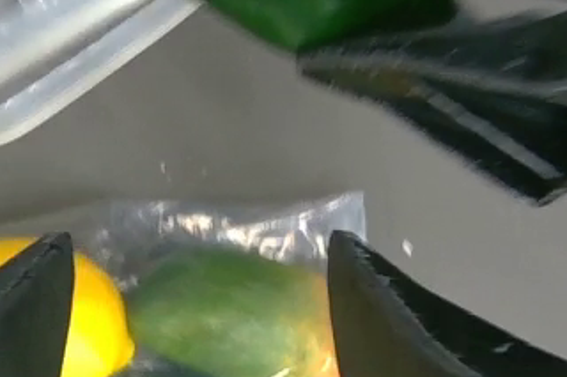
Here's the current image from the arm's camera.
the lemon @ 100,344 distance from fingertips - 6 inches.
